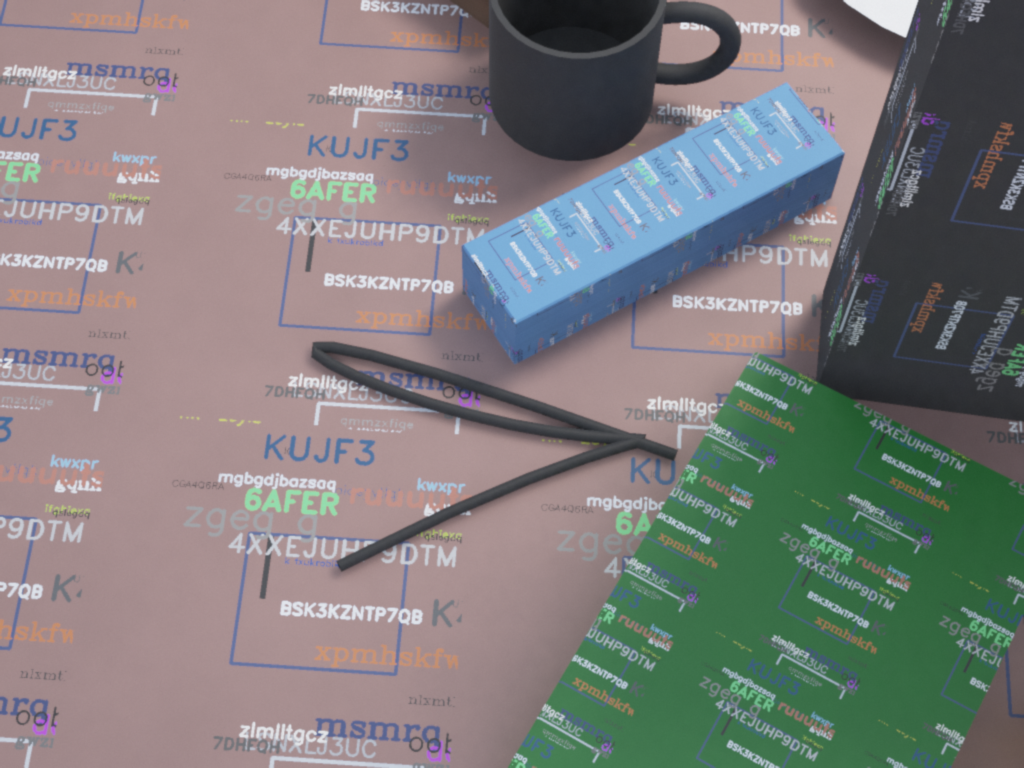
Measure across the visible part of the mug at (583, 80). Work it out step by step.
Physical size ≈ 10.2 cm
Edges: (489, 80), (706, 80)
Size in the image = 706 − 489 = 217 px
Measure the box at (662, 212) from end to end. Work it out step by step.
Physical size ≈ 17.6 cm
Edges: (478, 310), (824, 128)
Size in the image = √((824 − 478)² + (310 − 128)²) = 391 px
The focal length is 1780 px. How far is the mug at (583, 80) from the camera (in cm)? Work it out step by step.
Distance from the camera = focal length × physical size ÷ size in the image = 1780 × 10.2 ÷ 217 = 83.7 cm
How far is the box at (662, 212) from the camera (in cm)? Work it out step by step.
Distance from the camera = focal length × physical size ÷ size in the image = 1780 × 17.6 ÷ 391 = 80.1 cm
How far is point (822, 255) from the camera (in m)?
0.81
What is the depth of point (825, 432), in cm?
73.9
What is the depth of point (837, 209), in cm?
82.6
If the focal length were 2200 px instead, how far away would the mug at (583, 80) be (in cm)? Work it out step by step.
Distance from the camera = focal length × physical size ÷ size in the image = 2200 × 10.2 ÷ 217 = 103.4 cm
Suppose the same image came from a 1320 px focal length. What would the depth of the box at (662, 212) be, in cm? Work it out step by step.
Distance from the camera = focal length × physical size ÷ size in the image = 1320 × 17.6 ÷ 391 = 59.4 cm
